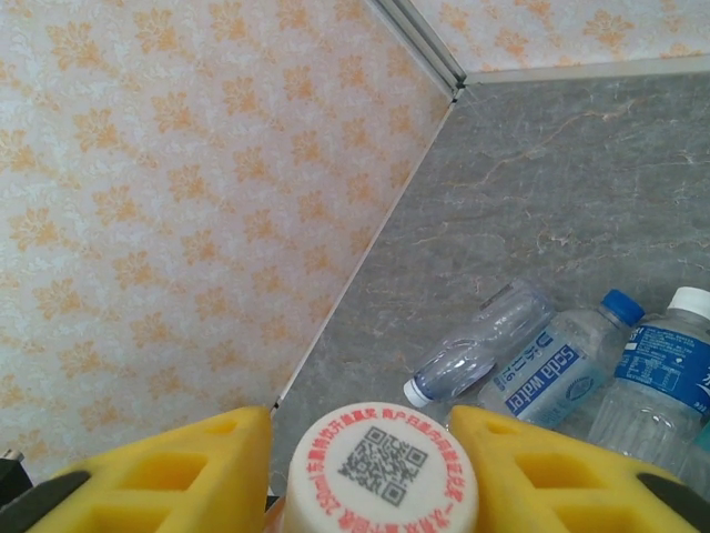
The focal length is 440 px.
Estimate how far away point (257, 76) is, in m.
0.610
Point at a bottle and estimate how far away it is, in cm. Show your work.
Location: (514, 315)
Endpoints: (459, 327), (493, 366)
Apparent span = sqrt((493 - 459)^2 + (366 - 327)^2) = 52 px
True span ≈ 5.2 cm
Distance from the camera = focal length * true span / apparent span = 440 * 5.2 / 52 = 44.0 cm
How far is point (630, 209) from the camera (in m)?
0.441
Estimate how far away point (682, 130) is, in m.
0.438
